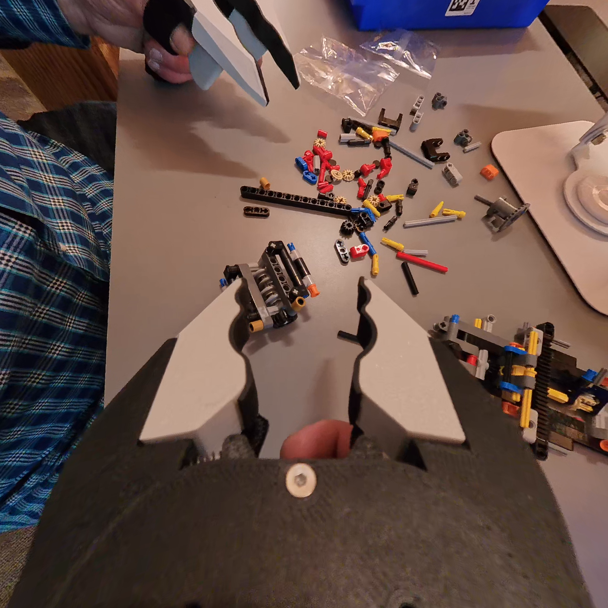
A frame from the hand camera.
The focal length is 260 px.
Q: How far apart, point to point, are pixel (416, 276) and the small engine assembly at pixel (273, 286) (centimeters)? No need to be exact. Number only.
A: 13
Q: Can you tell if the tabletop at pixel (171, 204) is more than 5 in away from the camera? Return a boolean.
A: True
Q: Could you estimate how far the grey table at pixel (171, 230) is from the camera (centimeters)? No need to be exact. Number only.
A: 22
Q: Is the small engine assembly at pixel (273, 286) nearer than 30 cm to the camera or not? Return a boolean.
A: True
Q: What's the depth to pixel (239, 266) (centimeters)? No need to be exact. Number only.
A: 19
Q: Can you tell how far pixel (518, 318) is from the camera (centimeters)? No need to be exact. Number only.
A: 23
